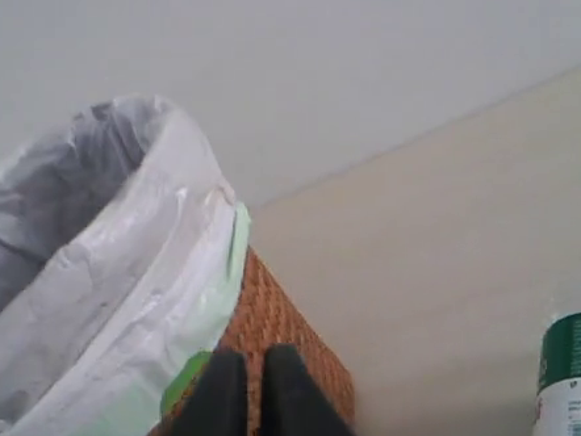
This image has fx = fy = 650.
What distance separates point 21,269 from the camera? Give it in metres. 0.436
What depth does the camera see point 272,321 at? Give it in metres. 0.346
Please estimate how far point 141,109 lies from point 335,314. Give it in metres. 0.250
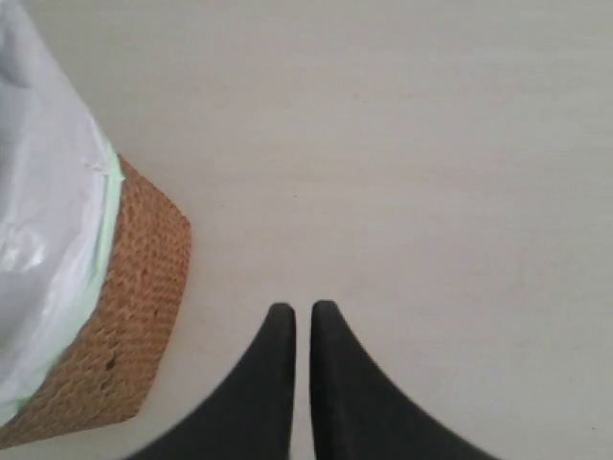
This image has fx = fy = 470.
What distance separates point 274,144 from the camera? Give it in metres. 0.422
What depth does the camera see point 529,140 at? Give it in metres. 0.401
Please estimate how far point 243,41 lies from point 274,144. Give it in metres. 0.115
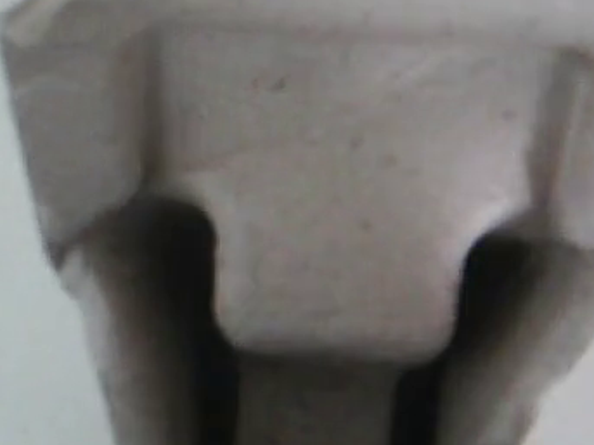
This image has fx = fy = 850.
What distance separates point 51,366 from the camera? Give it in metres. 0.138
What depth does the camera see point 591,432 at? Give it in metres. 0.137
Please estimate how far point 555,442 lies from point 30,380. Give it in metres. 0.085
